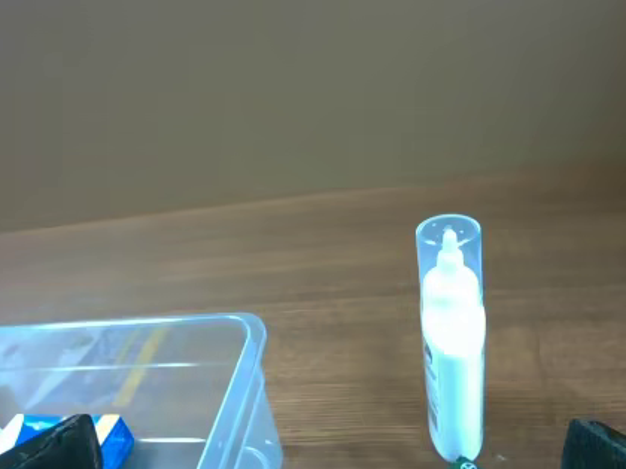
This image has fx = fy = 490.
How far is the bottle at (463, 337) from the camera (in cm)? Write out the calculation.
Actual size ≈ 2.8 cm
Endpoints: (424, 339), (485, 336)
Size in pixels = √((485 − 424)² + (339 − 336)²) = 61 px
Distance = focal length × actual size / size in pixels = 490 × 2.8 / 61 = 22.5 cm
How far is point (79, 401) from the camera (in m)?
0.33
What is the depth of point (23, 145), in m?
0.61
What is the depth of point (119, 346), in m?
0.29
